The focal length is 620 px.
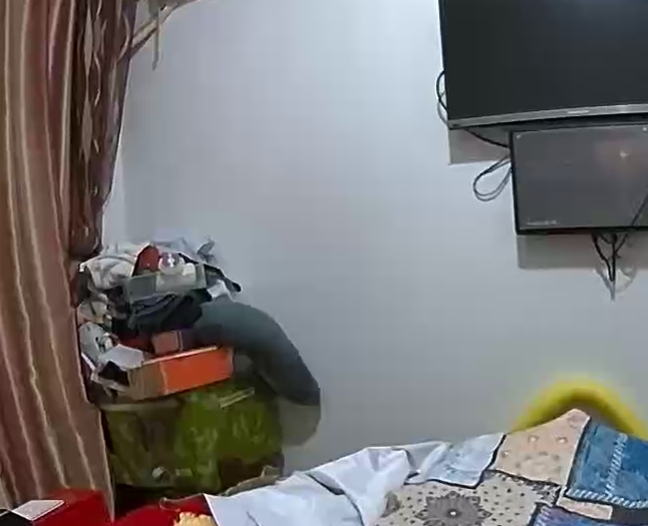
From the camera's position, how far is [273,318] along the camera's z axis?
2.101 meters

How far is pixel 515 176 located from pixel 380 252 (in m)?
0.491

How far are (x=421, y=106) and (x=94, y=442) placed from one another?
4.800 ft

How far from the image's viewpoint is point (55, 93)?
2102 mm

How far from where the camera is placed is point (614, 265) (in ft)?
5.083

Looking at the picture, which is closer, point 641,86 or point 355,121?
point 641,86

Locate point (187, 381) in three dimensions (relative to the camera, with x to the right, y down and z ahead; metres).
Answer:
(-0.396, 0.321, 1.711)

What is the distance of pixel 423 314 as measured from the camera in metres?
1.837

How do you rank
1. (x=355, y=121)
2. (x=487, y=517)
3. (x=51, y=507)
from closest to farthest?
(x=487, y=517), (x=51, y=507), (x=355, y=121)

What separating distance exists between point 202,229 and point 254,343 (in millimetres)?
566

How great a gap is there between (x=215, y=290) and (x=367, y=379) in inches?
22.78

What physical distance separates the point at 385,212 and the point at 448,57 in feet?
1.670

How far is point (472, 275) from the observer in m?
1.756

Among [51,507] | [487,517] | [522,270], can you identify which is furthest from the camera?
[522,270]

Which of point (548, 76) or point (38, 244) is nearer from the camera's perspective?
point (548, 76)

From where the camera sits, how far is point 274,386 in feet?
6.495

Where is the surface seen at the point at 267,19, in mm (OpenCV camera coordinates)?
(-230, -873, 2087)

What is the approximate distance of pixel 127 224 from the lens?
2435 millimetres

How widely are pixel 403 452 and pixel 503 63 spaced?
111.9cm

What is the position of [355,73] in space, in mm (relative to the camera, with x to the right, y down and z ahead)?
(80, -609, 1918)

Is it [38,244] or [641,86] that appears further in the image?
[38,244]

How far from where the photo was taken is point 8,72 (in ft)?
6.180

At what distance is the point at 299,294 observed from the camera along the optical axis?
2.050 m
